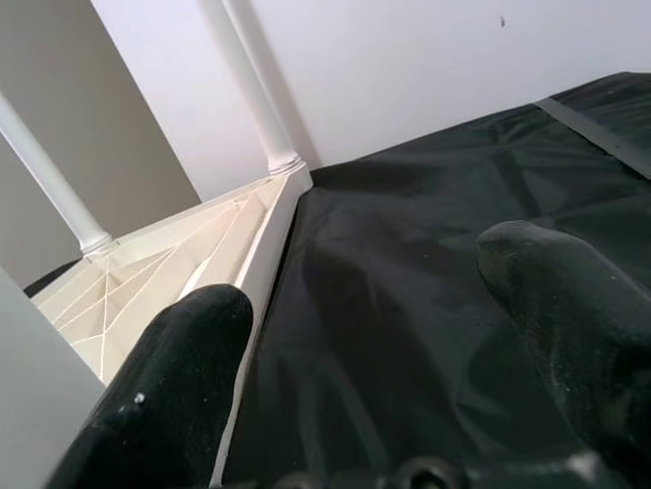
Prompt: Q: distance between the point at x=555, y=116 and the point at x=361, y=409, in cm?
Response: 43.5 cm

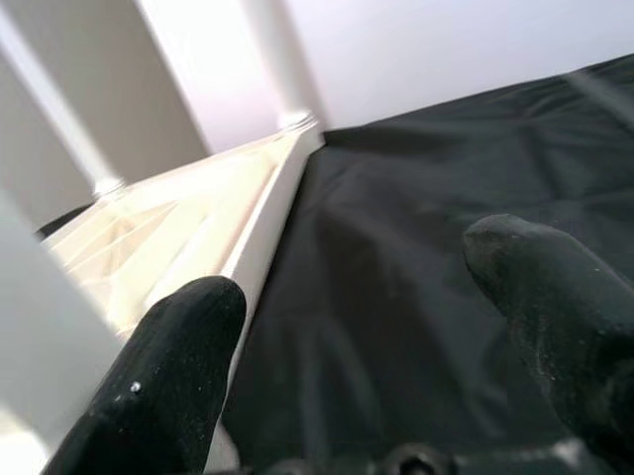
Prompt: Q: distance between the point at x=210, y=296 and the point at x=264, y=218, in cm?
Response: 27.7 cm

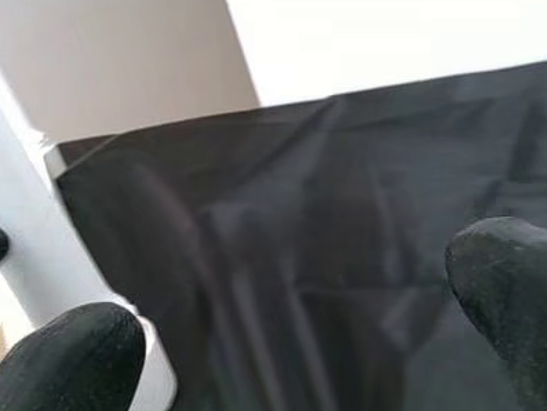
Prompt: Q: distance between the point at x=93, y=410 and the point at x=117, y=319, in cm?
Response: 1.8 cm

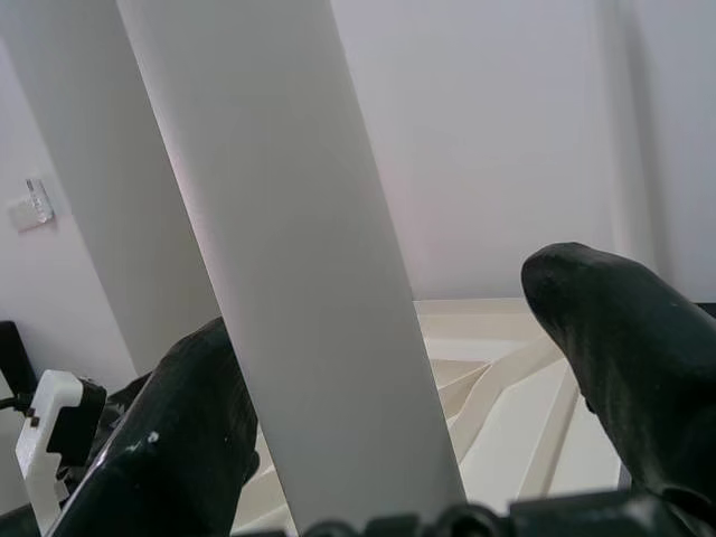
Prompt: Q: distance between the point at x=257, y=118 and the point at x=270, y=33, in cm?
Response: 1.3 cm

